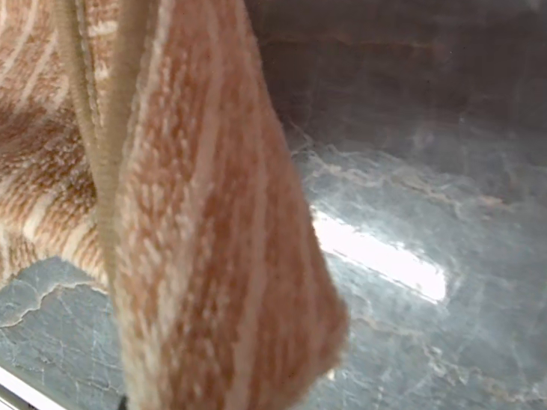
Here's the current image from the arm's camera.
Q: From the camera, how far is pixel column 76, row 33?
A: 0.138 m
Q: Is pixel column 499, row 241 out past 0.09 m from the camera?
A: yep
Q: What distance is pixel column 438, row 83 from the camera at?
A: 0.154 m
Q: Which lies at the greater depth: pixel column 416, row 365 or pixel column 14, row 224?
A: pixel column 416, row 365
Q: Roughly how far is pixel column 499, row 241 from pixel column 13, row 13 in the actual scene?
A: 0.165 m
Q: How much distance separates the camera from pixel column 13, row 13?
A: 0.151 m
